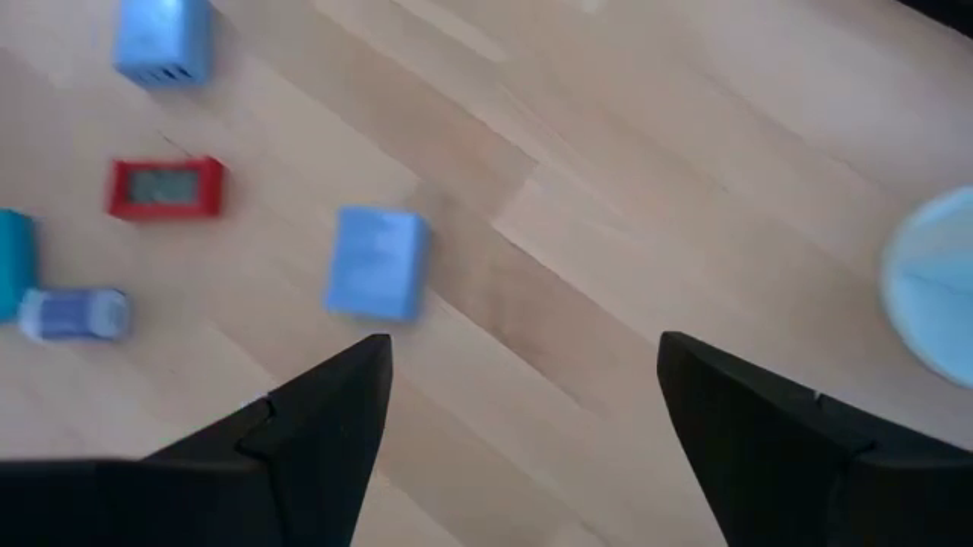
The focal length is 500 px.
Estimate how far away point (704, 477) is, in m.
0.089
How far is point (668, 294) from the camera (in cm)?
26.4
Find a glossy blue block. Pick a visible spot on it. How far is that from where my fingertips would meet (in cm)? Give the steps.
Where the fingertips would meet: at (533, 357), depth ~ 10.9 cm
Glossy blue block: at (383, 236), depth ~ 25.7 cm
Forward = object depth - fingertip depth = 25.7 - 10.9 = 14.8 cm
Right of the fingertips ~ -6.3 cm
Down from the fingertips ~ -3.7 cm
Distance = sqrt(forward**2 + right**2 + down**2) = sqrt(14.8**2 + (-6.3)**2 + (-3.7)**2) = 16.5 cm
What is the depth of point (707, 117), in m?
0.278
